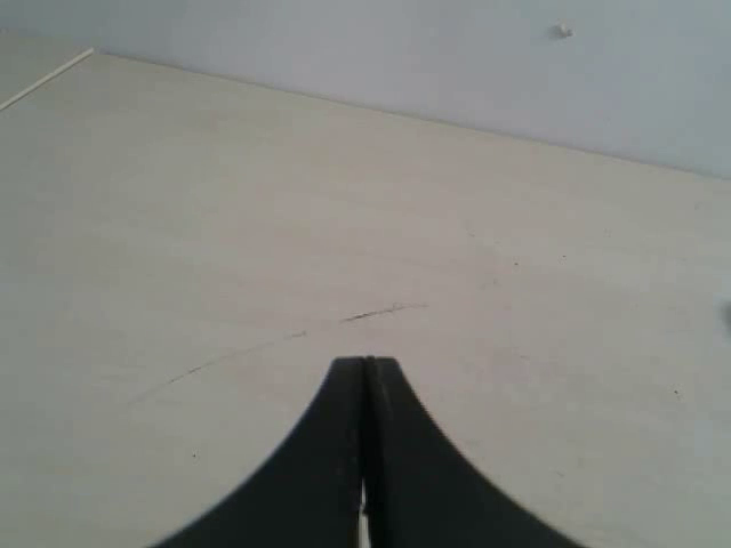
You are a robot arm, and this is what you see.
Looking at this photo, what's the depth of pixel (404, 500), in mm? 68 millimeters
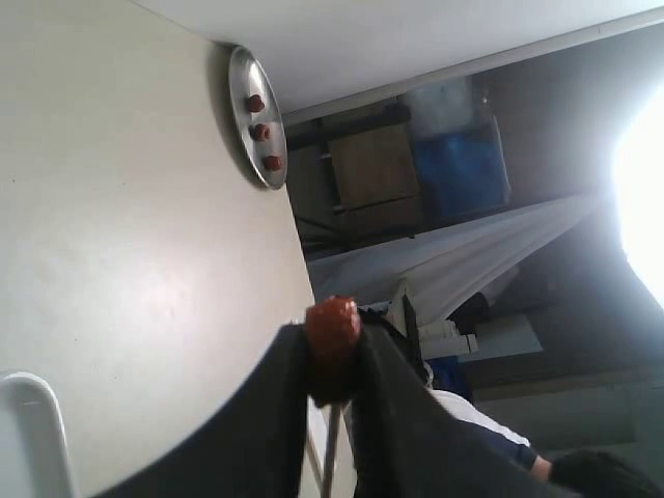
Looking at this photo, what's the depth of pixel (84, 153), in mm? 379 millimeters
